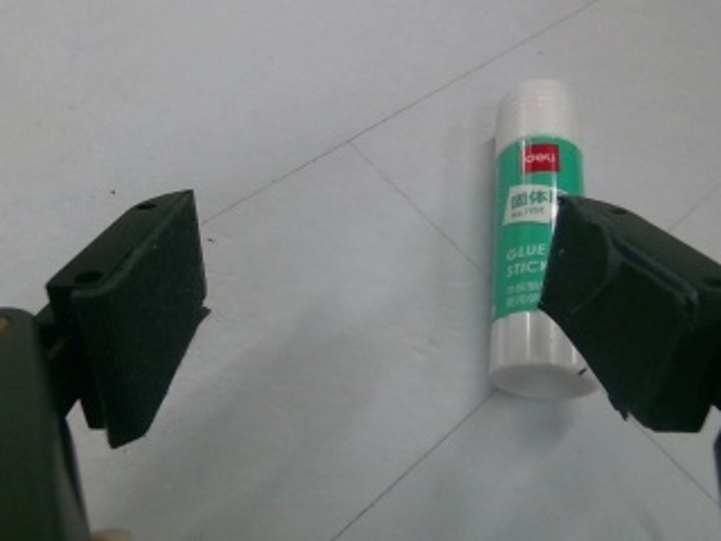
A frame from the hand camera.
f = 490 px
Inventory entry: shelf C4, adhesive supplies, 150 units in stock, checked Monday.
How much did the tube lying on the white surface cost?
The photo doesn't show what it cost, so I can't tell.
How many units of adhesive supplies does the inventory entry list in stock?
The entry lists 150 units in stock.
Does the surface at column 354, row 131 lie farther from the camera than the surface at column 296, row 251? Format: JSON
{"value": true}
Measure the straight-line distance from the surface at column 118, row 460 to the glue stick at column 532, row 226. [inches] Format: JSON
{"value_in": 4.7}
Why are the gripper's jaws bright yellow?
They aren't yellow; they're black.
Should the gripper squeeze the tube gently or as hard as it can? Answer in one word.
Gently
Which object has the greater depth, the surface at column 257, row 501 or the surface at column 575, row 176? Format: JSON
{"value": "surface at column 575, row 176"}
Give the depth of the glue stick at column 532, row 226 relative to the camera. [inches] Format: JSON
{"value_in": 5.1}
